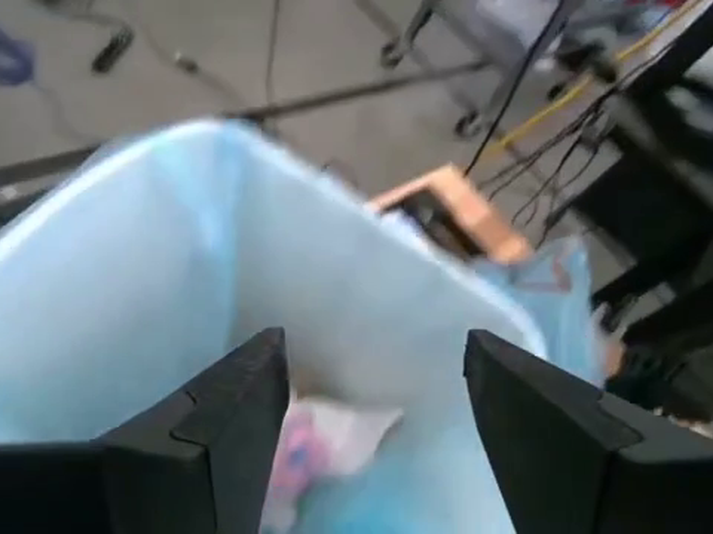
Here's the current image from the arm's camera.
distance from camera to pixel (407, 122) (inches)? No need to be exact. 96 inches
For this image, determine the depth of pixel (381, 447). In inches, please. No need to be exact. 12 inches
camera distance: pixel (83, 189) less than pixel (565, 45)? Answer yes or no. yes
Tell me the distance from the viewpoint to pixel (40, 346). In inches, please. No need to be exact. 7 inches
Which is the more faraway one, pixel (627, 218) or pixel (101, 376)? pixel (627, 218)
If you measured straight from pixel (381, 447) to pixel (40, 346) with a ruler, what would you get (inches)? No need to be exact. 8 inches
